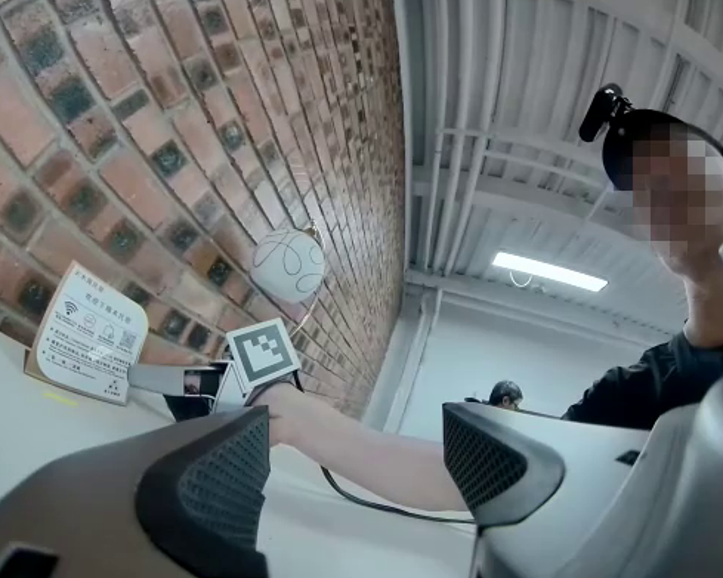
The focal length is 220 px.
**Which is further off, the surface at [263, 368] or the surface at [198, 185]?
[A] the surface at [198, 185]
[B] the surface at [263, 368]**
A

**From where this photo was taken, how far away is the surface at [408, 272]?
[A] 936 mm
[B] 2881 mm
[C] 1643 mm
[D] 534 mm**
B

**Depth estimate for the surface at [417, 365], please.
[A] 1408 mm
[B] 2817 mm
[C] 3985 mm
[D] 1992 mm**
B

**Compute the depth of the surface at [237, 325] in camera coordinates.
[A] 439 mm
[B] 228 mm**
A

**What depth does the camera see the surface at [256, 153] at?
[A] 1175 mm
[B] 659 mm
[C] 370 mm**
C

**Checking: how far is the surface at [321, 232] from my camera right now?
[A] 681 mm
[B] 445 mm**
A

